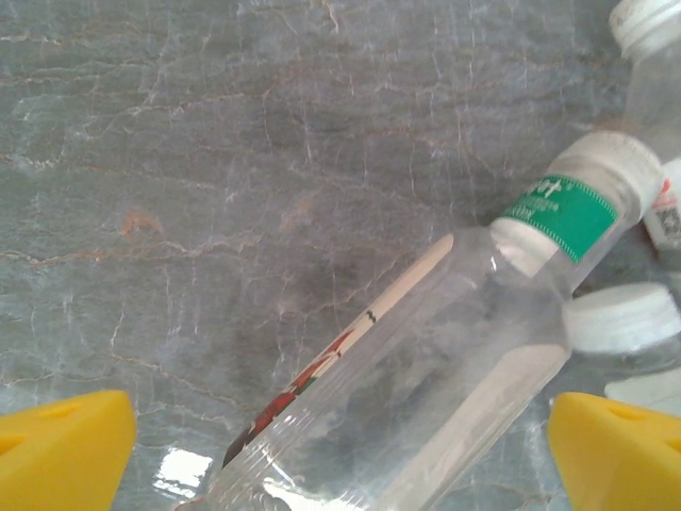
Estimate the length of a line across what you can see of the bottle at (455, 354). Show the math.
Physical size ≈ 5.5 cm
Edges: (400, 299), (516, 415)
Apparent size = √((516 − 400)² + (415 − 299)²) = 164 px
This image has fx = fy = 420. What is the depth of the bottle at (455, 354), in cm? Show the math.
Distance = focal length × physical size / apparent size = 420 × 5.5 / 164 = 14.1 cm
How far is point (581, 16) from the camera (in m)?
0.21
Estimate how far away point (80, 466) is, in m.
0.08
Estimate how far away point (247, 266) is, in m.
0.20
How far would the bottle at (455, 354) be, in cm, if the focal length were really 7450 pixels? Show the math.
Distance = focal length × physical size / apparent size = 7450 × 5.5 / 164 = 249.8 cm
